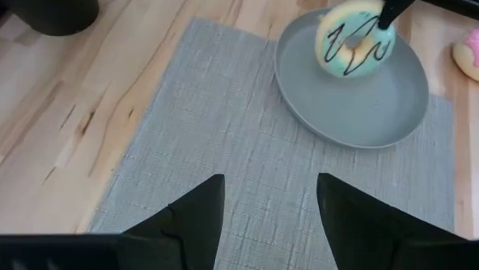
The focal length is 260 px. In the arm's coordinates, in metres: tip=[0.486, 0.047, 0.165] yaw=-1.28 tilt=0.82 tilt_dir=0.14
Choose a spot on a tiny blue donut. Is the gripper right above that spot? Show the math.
Tiny blue donut: at (350, 20)
Spot straight below the gripper: (235, 234)
Gap right in the picture ~ 0.100 m
Gap up in the picture ~ 0.190 m
Picture right, in the arm's axes = (cos(yaw), sin(yaw)) = (cos(-1.28), sin(-1.28)) = (0.287, -0.958)
Picture up, in the arm's axes = (-sin(yaw), cos(yaw)) = (0.958, 0.287)
Move = gap right * picture right + gap up * picture up = 0.100 * (0.287, -0.958) + 0.190 * (0.958, 0.287) = (0.211, -0.041) m
Goal = tip + move = (0.486, 0.047) + (0.211, -0.041) = (0.697, 0.006) m
Length of the move = sqrt(0.211**2 + (-0.041)**2) = 0.215 m
Lined up (within 0.02 m)? 0.215 >= 0.02, so no
